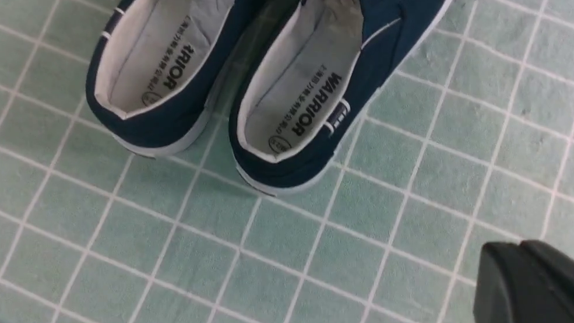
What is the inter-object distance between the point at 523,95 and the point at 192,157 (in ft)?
0.800

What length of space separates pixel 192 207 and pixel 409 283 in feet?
0.525

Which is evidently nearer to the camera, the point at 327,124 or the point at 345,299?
the point at 327,124

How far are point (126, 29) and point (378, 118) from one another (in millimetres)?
182

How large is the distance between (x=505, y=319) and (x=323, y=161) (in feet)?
0.859

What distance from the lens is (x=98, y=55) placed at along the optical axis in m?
0.316

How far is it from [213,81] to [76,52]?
0.374 ft

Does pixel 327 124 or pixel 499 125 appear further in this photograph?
pixel 499 125

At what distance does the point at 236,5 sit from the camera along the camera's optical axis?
0.325 m

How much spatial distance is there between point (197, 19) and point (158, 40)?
30 mm

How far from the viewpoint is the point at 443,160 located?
0.377 metres

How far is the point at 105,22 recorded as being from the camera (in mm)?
388

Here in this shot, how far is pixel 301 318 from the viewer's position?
1.188 feet

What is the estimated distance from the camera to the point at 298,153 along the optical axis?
310 millimetres

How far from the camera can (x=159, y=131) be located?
1.081ft

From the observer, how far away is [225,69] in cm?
36.2

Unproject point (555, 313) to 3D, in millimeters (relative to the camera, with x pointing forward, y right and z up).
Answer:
(82, 42, -24)

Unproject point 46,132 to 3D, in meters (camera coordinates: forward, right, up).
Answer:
(0.381, -0.171, 0.021)

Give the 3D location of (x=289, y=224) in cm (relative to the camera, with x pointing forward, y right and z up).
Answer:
(37.1, 0.2, -4.4)

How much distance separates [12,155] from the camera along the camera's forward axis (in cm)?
37.9
